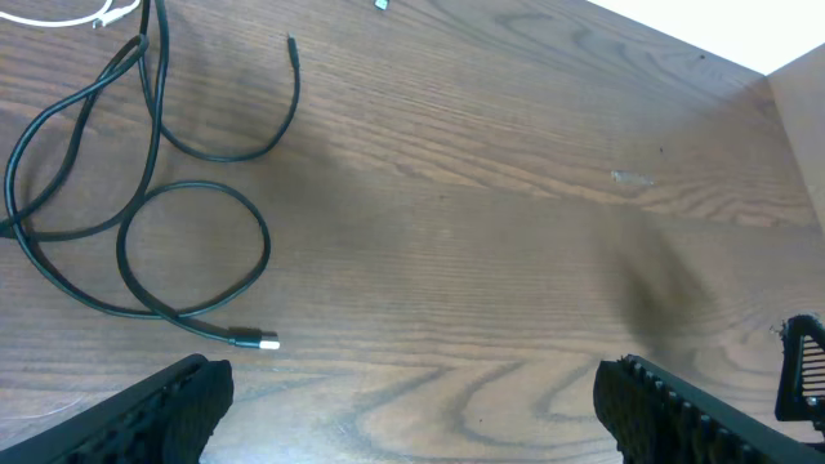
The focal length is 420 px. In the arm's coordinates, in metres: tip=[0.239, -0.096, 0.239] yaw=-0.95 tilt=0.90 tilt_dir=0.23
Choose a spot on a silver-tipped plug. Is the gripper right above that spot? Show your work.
Silver-tipped plug: pixel (258, 340)
Spot straight below the gripper: (265, 384)
Offset right in the image ≈ -0.009 m
Offset up in the image ≈ 0.031 m
Image right, in the arm's axes = (cos(yaw), sin(yaw)) = (cos(-0.95), sin(-0.95)) = (0.582, -0.813)
Image up, in the arm's axes = (-sin(yaw), cos(yaw)) = (0.813, 0.582)
Move = offset right * image right + offset up * image up = -0.009 * (0.582, -0.813) + 0.031 * (0.813, 0.582) = (0.020, 0.025) m
Target = tip + move = (0.239, -0.096) + (0.020, 0.025) = (0.259, -0.071) m
Length of the move = sqrt(0.020^2 + 0.025^2) = 0.032 m
Lined up (within 0.02 m)? 0.032 >= 0.02, so no
